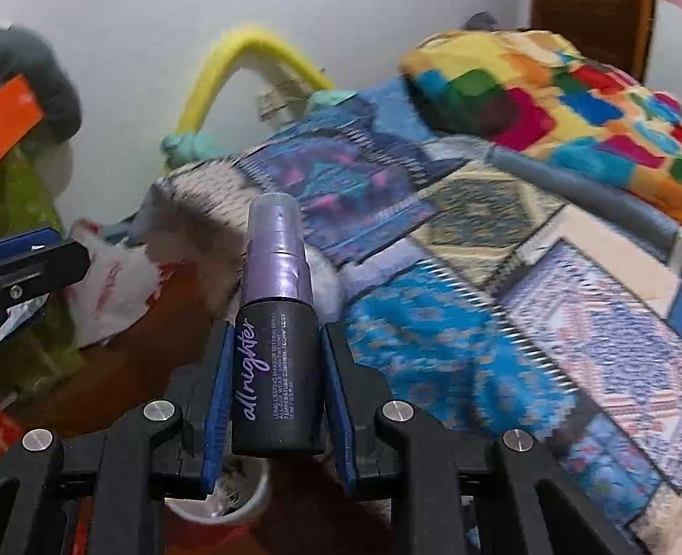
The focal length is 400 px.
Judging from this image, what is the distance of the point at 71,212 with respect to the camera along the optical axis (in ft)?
3.130

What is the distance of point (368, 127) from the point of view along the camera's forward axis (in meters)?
0.669

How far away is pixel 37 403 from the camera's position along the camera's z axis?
753mm

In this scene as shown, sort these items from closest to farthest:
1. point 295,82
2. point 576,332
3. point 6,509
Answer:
1. point 6,509
2. point 576,332
3. point 295,82

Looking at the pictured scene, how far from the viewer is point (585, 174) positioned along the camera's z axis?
566 millimetres

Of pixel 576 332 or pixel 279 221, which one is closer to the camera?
pixel 279 221

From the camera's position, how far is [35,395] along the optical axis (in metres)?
0.753

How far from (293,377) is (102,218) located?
46.62 inches

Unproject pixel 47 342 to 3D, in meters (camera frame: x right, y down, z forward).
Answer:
(-0.661, 0.168, 0.731)

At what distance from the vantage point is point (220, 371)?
0.313 feet

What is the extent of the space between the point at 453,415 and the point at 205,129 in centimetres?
110.6

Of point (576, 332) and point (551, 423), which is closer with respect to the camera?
point (551, 423)

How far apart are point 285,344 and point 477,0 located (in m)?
2.434

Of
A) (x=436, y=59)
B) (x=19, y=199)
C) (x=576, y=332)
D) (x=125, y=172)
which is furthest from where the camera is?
(x=125, y=172)

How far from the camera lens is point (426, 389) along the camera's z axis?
0.376 meters

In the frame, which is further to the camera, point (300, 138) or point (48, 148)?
point (48, 148)

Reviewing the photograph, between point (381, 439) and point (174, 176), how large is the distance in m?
0.576

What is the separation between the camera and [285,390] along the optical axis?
0.339 feet

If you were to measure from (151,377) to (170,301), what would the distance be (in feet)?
0.753

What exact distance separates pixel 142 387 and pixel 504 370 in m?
0.780

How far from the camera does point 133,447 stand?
0.064 meters

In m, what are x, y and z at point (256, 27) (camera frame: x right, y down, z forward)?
(-0.239, -0.775, 1.049)

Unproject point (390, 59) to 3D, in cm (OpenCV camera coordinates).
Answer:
(24.7, -93.4, 155.4)
